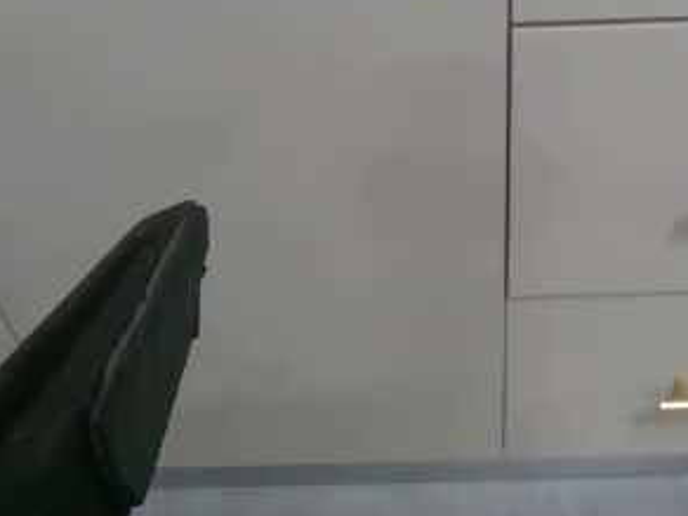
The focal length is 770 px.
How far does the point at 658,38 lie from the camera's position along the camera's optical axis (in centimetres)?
37.7

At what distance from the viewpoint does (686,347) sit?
512mm

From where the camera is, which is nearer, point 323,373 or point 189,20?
point 189,20

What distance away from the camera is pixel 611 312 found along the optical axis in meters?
0.50

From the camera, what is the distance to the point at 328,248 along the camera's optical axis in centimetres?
49.0

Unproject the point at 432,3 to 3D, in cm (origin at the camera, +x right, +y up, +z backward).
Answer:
(4.5, 12.8, -38.2)

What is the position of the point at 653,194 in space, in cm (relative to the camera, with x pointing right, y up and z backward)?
(18.4, 3.8, -43.7)

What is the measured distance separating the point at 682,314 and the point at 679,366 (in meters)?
0.05

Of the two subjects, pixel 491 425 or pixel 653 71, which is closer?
pixel 653 71

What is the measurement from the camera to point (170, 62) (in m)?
0.42

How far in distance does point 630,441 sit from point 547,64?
0.33m

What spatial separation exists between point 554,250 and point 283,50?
0.20m

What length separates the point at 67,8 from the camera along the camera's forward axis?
40.9 cm

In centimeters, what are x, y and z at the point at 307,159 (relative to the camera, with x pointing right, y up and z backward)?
(-1.9, 5.7, -45.0)

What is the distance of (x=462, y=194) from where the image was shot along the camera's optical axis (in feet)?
1.48

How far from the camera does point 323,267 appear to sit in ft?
1.64

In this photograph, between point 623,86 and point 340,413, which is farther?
point 340,413

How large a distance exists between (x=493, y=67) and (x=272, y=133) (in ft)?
0.42

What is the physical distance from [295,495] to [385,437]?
147mm

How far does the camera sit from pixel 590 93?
1.313 ft

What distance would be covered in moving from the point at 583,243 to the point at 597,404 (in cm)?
15.6
